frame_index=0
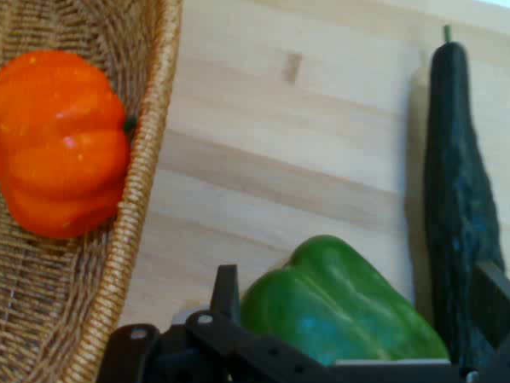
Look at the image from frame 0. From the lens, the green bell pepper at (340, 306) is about 21.0 cm away.
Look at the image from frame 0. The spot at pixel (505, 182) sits 28.7 cm from the camera.
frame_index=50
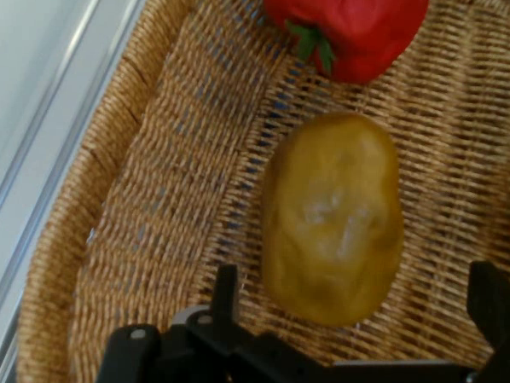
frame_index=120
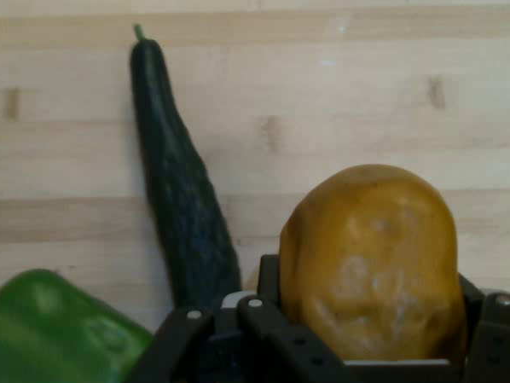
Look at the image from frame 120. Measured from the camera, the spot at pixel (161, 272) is 27.3 cm away.
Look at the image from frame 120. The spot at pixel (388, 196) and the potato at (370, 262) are 2.0 cm apart.
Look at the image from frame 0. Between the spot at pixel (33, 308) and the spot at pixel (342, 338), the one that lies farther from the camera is the spot at pixel (33, 308).
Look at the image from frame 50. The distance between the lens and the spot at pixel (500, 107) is 26.2 cm.
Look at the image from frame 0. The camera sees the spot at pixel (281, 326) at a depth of 20.5 cm.
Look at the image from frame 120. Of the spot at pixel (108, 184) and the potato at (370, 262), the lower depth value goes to the potato at (370, 262).
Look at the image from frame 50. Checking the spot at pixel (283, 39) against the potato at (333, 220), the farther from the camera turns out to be the spot at pixel (283, 39).
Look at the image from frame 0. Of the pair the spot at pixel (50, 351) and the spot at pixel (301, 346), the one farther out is the spot at pixel (50, 351).
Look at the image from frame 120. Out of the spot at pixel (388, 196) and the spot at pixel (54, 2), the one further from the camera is the spot at pixel (54, 2).
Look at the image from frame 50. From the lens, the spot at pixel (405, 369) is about 10.7 cm away.
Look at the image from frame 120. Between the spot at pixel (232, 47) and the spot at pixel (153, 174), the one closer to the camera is the spot at pixel (153, 174).
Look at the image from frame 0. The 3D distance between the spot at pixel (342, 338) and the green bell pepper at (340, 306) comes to 1.4 cm.
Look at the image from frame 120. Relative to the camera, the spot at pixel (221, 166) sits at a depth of 29.0 cm.
